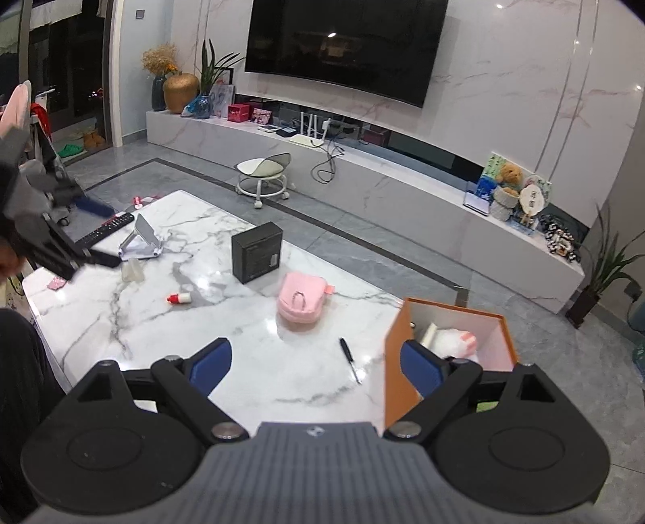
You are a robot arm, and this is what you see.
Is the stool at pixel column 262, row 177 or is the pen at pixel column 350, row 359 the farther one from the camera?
the stool
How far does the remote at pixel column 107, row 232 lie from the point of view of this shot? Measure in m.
0.66 m
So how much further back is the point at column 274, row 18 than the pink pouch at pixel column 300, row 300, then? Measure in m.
0.83 m
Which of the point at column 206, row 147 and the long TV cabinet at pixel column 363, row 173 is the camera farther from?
the point at column 206, row 147
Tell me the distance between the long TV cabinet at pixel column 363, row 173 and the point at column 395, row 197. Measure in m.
0.21 m
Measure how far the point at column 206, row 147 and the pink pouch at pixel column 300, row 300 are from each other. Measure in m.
1.93 m
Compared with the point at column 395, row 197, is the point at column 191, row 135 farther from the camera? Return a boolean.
true
